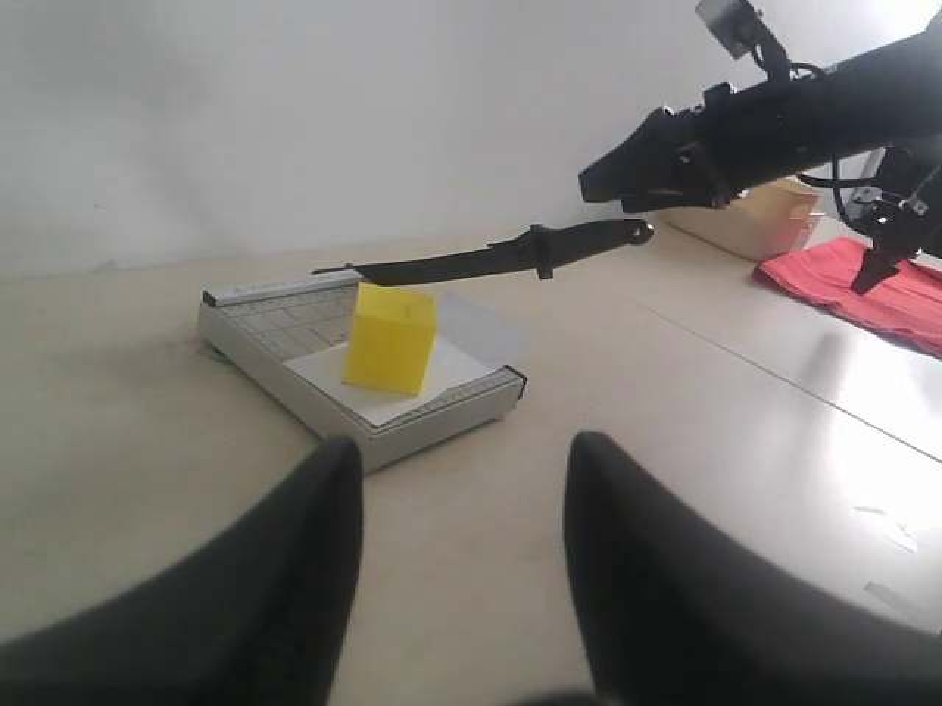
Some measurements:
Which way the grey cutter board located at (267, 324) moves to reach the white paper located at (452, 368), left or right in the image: right.
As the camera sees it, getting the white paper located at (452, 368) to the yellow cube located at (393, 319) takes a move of 4.2 cm left, 4.1 cm up and 8.1 cm back.
